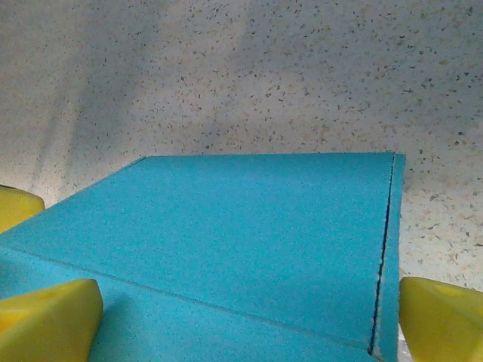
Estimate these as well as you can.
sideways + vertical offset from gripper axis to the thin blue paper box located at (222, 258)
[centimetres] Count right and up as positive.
(-0.9, 0.3)
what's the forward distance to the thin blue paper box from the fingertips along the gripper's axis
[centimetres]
1.3
